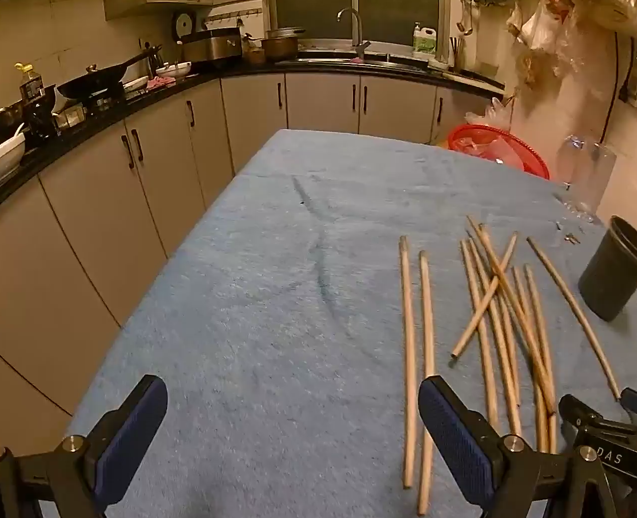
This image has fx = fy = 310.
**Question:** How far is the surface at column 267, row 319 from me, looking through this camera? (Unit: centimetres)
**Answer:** 24.3 centimetres or so.

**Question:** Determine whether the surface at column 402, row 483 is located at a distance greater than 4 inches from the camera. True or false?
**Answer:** True.

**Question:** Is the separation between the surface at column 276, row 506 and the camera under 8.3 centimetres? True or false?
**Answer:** False.

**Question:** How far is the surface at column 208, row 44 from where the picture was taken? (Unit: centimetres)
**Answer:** Estimated at 122.0 centimetres.

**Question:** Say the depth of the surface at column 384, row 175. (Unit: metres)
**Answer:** It's roughly 0.453 metres from the lens.

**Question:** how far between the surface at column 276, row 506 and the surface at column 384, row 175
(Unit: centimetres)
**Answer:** Roughly 43.5 centimetres.

